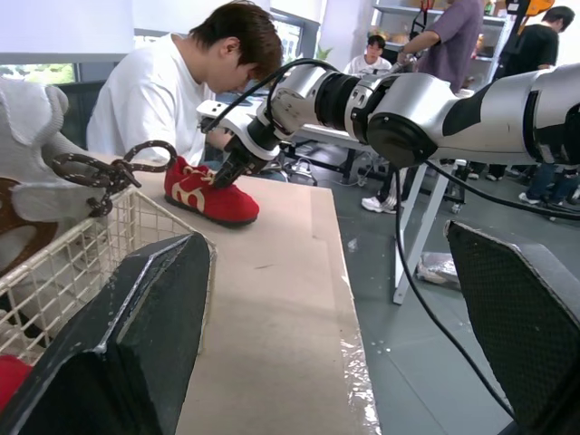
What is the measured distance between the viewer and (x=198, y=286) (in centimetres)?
9.1

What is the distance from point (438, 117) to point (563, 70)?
8.9cm

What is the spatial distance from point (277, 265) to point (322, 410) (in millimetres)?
188

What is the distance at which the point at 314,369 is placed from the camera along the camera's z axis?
0.30 m

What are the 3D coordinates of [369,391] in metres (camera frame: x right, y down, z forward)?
(0.064, 0.145, 0.297)

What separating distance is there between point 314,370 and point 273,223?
0.25 meters

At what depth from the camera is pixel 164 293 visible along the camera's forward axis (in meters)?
0.07

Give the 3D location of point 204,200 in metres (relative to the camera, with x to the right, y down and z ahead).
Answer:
(-0.122, -0.023, 0.501)

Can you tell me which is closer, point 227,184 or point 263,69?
point 227,184

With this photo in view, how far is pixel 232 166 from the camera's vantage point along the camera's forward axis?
1.596 ft

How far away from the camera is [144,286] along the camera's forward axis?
0.07 metres

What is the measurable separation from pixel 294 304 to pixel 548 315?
32.4 centimetres

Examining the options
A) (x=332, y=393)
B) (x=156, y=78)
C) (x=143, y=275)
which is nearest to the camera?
(x=143, y=275)

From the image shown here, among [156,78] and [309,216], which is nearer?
[309,216]

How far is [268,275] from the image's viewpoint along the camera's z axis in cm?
41.4

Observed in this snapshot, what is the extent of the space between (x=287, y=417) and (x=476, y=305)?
8.80 inches

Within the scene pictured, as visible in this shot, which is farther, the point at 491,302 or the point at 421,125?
the point at 421,125

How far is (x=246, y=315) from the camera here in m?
0.35

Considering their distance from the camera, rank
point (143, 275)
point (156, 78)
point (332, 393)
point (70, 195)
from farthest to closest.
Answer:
point (156, 78), point (332, 393), point (70, 195), point (143, 275)

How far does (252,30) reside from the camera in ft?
2.86

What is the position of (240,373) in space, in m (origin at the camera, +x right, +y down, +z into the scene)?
(-0.042, 0.127, 0.291)

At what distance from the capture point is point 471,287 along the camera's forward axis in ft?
0.29

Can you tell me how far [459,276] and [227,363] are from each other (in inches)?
9.88
